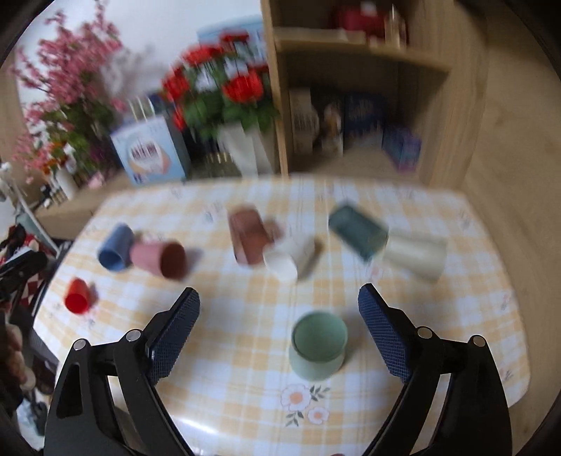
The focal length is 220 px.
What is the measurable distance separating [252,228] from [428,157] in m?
0.523

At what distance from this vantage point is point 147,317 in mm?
307

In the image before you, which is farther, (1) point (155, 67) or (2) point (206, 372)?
(1) point (155, 67)

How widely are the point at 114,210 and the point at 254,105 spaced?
21.78 inches

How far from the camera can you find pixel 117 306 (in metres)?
0.322

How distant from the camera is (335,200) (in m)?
0.475

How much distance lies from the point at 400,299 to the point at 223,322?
27.4 centimetres

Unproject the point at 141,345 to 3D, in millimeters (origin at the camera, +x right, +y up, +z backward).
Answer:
(-53, -44, -64)

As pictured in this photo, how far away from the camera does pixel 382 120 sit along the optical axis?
631 mm

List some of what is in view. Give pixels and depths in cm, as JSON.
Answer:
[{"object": "pale green cup", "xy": [318, 346], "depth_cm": 17.1}]

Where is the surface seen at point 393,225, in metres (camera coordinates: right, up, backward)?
(0.242, 0.017, -0.403)

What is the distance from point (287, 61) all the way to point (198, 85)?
42.8 centimetres

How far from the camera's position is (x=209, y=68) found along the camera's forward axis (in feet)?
1.048

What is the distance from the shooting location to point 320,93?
21.62 inches

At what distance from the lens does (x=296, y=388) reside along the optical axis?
0.732 ft

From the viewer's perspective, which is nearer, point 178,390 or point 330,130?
point 178,390

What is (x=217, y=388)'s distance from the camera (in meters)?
0.227

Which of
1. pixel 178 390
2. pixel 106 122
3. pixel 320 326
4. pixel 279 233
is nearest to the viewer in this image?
pixel 320 326
